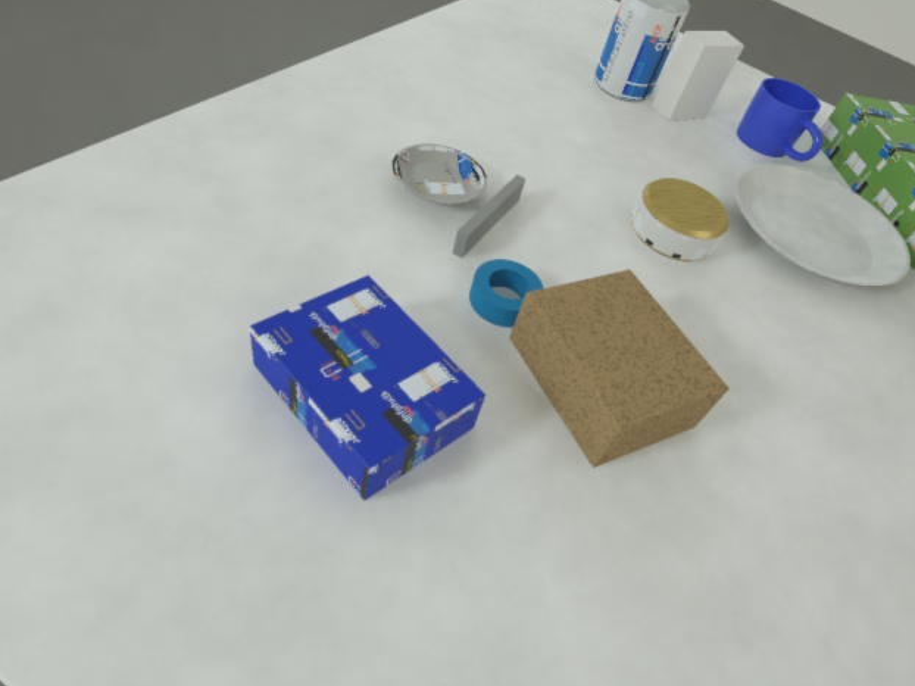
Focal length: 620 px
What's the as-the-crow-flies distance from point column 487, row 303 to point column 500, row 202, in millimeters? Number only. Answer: 116
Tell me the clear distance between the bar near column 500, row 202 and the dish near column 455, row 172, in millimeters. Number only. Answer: 15
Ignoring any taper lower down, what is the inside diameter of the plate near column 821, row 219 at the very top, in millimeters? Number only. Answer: 182
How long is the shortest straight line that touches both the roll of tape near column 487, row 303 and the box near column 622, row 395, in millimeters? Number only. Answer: 8
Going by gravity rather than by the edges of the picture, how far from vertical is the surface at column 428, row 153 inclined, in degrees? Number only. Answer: 50
